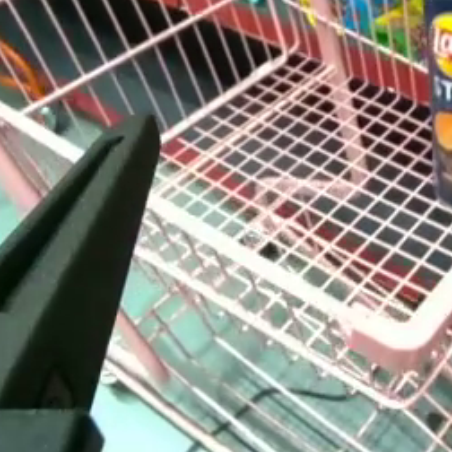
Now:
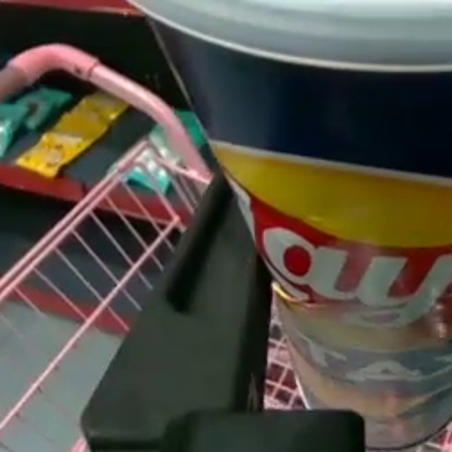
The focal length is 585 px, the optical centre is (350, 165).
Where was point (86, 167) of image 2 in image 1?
out of view
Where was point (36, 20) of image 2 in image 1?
out of view
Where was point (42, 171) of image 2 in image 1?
out of view
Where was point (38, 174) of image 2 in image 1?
out of view
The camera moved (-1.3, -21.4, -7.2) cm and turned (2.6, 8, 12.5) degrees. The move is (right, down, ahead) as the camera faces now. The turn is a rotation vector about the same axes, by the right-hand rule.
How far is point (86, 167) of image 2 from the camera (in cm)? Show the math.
In image 1: out of view, so can't triangulate
Depth ≈ 104.0 cm
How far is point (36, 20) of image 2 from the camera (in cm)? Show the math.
In image 1: out of view, so can't triangulate
Depth ≈ 117.7 cm
